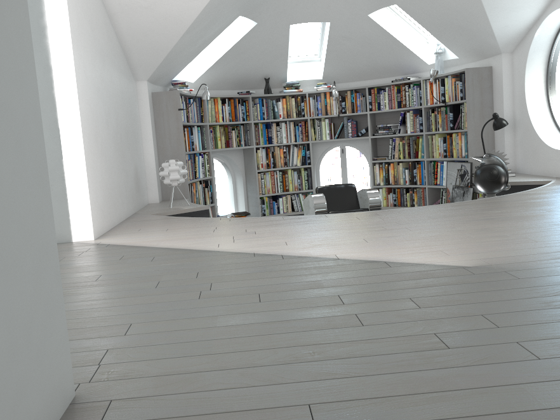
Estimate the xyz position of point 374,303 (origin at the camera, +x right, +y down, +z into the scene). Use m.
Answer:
(0.36, 0.36, 2.16)

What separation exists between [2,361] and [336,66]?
818 cm

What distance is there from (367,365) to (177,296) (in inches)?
44.2

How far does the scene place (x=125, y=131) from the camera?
579 centimetres

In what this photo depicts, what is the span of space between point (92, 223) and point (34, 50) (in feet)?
4.40

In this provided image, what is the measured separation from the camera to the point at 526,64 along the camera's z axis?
667 centimetres

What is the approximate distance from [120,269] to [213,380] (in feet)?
5.68

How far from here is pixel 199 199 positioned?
777 cm

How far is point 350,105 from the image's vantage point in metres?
8.81

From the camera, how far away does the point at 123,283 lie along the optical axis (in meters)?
2.78

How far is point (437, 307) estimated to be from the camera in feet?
6.74

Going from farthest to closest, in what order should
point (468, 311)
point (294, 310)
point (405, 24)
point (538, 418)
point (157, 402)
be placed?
point (405, 24), point (294, 310), point (468, 311), point (157, 402), point (538, 418)

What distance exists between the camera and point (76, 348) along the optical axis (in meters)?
1.89

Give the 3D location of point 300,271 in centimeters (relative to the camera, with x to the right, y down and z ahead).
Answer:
(10, 30, 276)

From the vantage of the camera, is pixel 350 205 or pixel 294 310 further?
pixel 350 205

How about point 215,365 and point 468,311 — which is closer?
point 215,365

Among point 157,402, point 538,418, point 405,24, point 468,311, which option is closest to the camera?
point 538,418

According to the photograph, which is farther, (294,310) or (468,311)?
(294,310)

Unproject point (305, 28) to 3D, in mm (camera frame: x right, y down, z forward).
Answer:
(958, -6932, 21516)

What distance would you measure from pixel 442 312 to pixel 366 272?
682 mm

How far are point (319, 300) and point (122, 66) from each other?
4484 mm

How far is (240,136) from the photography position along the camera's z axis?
8562 mm

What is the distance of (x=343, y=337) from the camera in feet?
5.97
